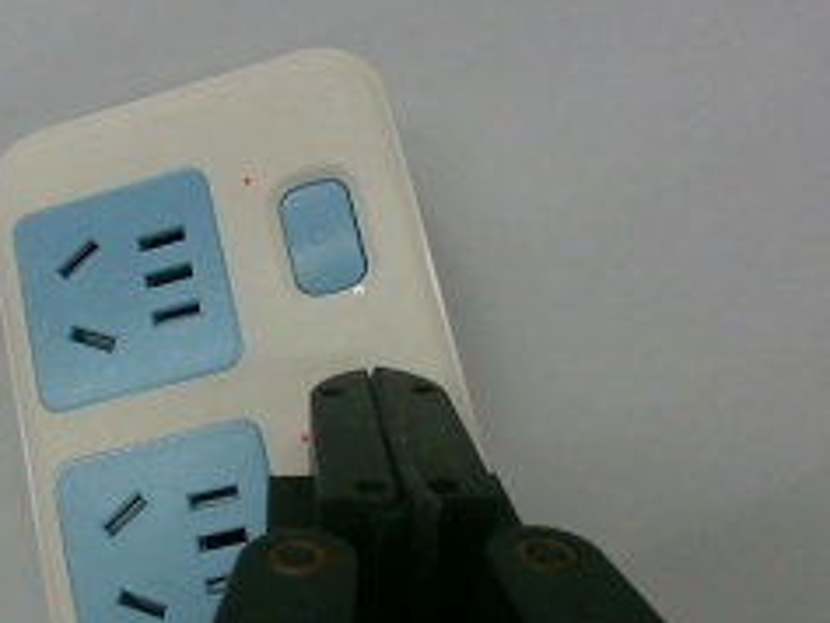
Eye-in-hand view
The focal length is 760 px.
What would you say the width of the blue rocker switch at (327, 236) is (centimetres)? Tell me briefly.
The real width of the blue rocker switch at (327, 236) is roughly 1.2 cm.
